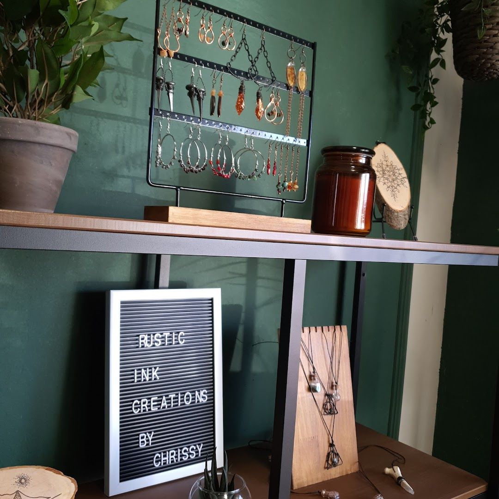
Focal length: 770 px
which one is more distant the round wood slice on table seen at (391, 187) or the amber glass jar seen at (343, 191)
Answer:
The round wood slice on table.
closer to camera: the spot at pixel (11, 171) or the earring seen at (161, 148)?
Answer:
The spot at pixel (11, 171).
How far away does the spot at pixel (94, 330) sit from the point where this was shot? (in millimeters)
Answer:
1109 mm.
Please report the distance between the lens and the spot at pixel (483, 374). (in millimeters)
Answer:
1492 mm.
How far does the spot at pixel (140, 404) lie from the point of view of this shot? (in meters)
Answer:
1.092 m.
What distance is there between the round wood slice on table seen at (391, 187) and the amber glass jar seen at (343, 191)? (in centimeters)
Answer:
23.3 cm.
